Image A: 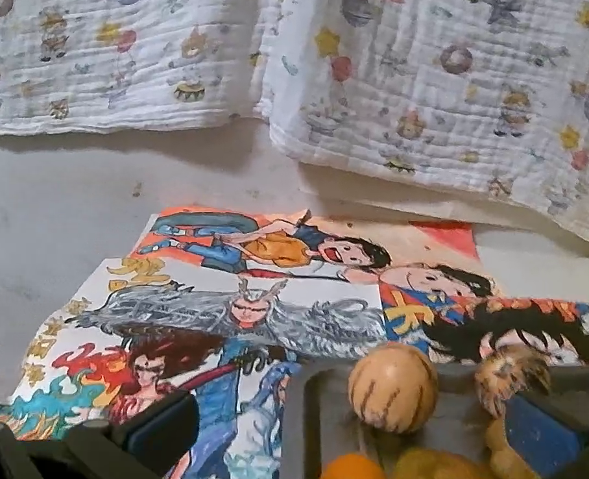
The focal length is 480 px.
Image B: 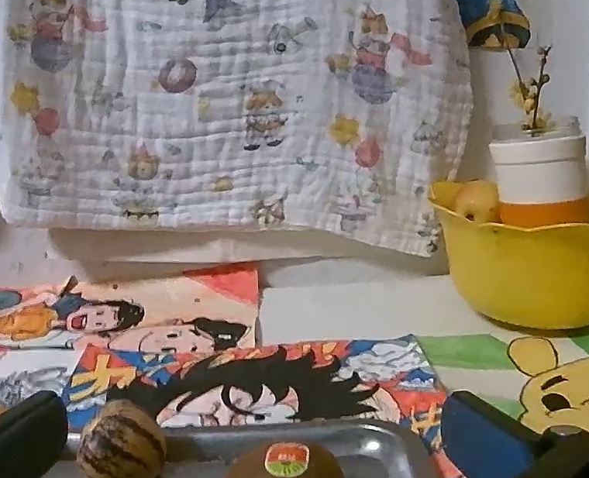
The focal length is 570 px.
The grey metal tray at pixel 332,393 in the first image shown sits 29.4 cm from the camera.
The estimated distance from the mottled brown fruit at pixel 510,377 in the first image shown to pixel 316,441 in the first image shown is 12.1 cm.
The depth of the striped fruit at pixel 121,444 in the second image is 26.7 cm.
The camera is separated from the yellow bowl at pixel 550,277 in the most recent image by 40.1 cm.
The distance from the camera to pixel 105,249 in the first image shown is 60.6 cm.
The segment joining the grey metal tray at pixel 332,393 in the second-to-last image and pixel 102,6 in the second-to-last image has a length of 49.2 cm.
